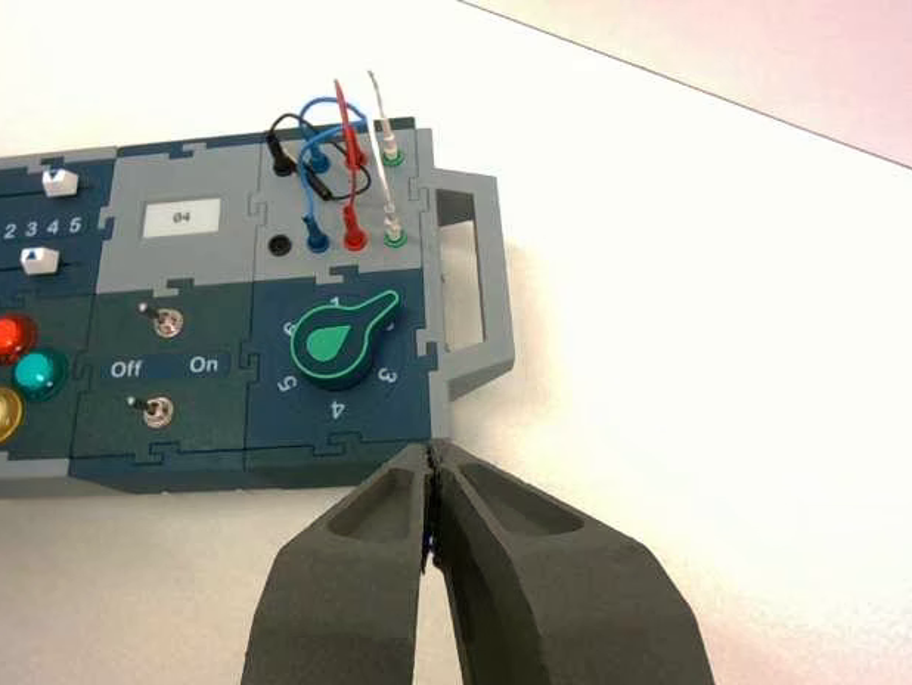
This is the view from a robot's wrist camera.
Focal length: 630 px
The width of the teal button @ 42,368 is 1.0 inches.
